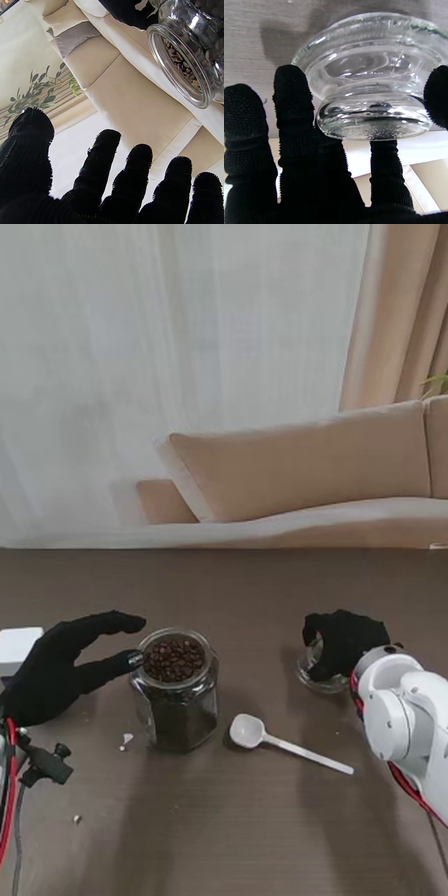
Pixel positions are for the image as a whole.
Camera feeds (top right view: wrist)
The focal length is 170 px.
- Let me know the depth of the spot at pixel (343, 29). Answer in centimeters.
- 8.0 cm
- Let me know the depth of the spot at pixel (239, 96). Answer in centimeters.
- 7.3 cm
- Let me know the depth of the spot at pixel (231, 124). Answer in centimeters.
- 7.1 cm
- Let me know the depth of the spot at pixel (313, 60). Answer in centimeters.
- 9.4 cm
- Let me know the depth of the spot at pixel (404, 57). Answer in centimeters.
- 8.7 cm
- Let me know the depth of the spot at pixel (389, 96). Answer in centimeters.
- 8.7 cm
